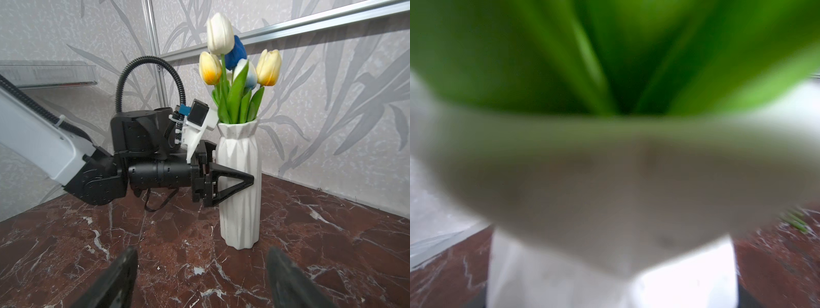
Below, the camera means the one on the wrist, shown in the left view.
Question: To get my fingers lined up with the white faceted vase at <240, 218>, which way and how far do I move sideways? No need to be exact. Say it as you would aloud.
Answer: Right eight centimetres.

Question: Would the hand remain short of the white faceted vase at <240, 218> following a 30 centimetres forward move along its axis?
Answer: No.

